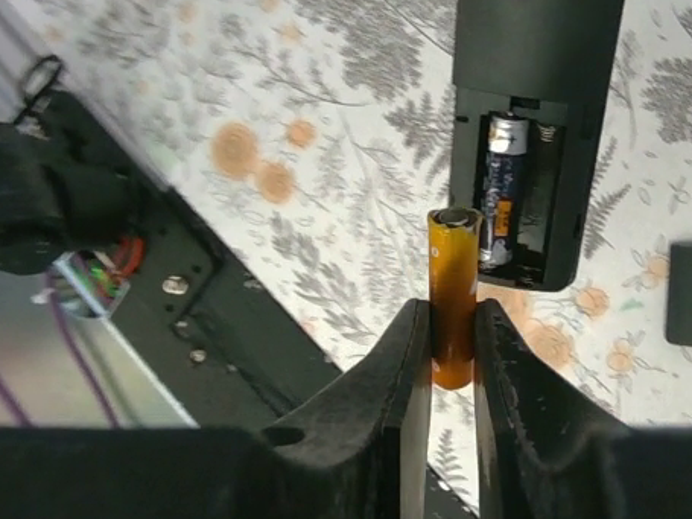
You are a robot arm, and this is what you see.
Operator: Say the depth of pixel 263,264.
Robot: ~18.9in.
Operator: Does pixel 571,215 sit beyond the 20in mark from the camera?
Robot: No.
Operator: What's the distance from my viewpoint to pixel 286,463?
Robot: ~1.7in.
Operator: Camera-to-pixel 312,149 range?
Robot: ~17.7in.
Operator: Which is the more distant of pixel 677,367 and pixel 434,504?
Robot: Pixel 434,504.
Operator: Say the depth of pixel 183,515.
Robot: ~1.3in.
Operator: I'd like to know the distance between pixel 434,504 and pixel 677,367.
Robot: ~7.1in.
